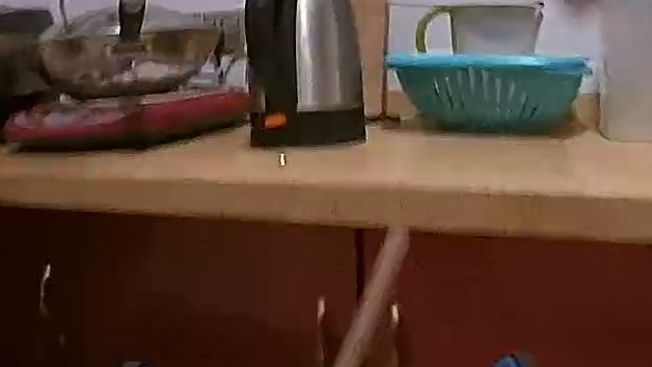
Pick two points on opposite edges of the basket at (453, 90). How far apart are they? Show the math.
Real size ≈ 23.8 cm
Edge pixels: (405, 90), (577, 94)
Size in the image = sqrt((577 - 405)^2 + (94 - 90)^2) = 172 px
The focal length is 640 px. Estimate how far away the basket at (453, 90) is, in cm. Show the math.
Distance = focal length * real size / size in the image = 640 * 23.8 / 172 = 88.6 cm
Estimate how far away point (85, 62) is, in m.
0.868
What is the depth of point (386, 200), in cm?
55.9
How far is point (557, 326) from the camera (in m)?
0.550
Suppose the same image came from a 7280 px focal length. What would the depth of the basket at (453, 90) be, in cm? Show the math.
Distance = focal length * real size / size in the image = 7280 * 23.8 / 172 = 1007.3 cm
